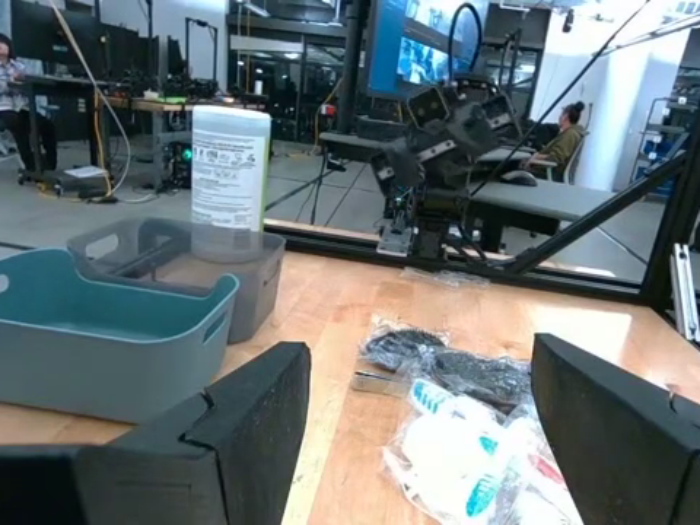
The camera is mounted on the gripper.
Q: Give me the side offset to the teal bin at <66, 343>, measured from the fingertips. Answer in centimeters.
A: left: 21.3
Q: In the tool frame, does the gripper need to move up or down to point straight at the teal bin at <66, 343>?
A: down
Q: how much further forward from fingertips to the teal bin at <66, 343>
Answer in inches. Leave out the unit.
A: 6.9
